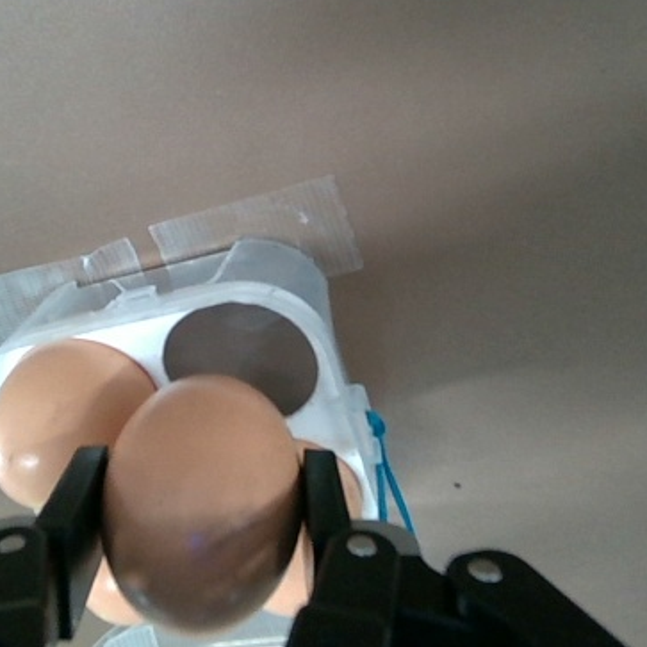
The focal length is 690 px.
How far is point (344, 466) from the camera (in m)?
0.18
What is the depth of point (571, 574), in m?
0.24
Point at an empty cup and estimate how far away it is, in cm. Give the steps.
Location: (245, 357)
Edges: (171, 330), (318, 373)
Size in the image = sqrt((318 - 171)^2 + (373 - 330)^2) = 153 px
True size ≈ 4.0 cm
Depth = focal length * true size / size in the image = 690 * 4.0 / 153 = 18.0 cm
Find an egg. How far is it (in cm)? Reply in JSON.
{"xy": [200, 498], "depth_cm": 13.1}
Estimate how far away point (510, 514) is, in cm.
23.3
